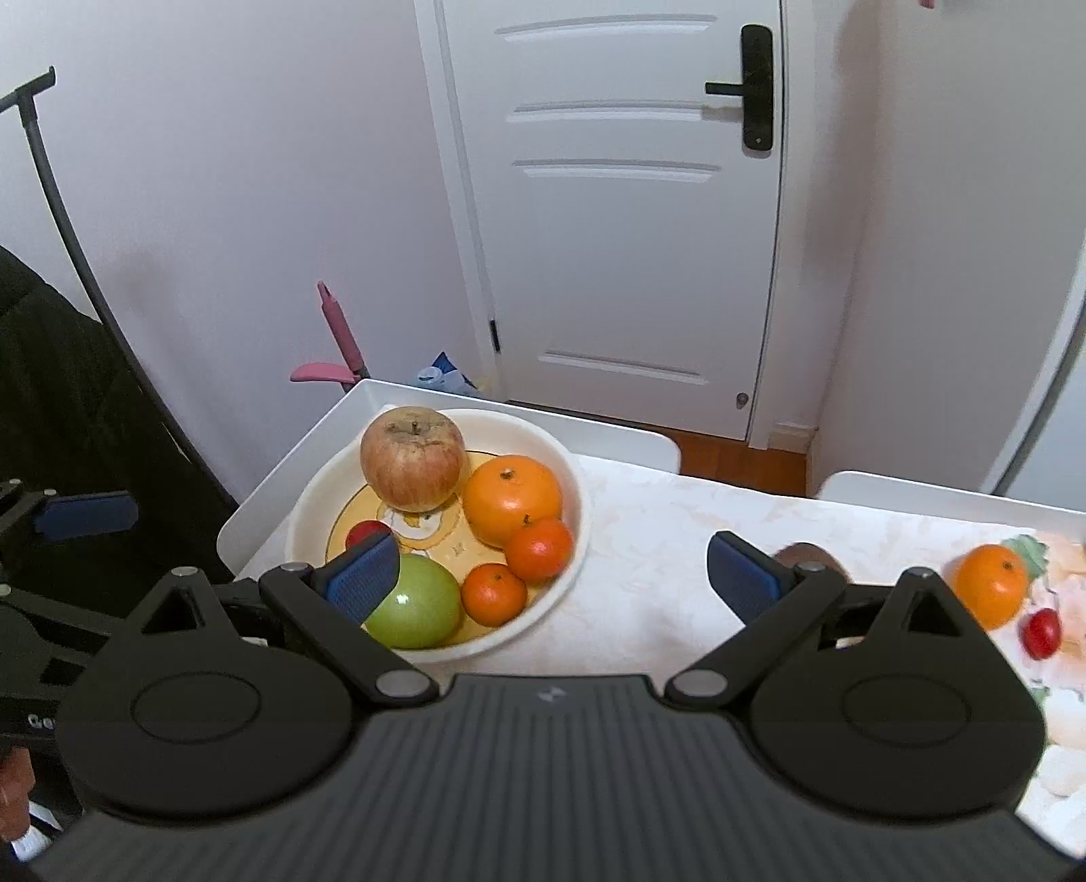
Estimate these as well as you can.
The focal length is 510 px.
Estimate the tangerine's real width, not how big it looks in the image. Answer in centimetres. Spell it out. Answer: Four centimetres.
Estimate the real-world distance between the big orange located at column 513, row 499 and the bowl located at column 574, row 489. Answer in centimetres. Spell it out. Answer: Four centimetres.
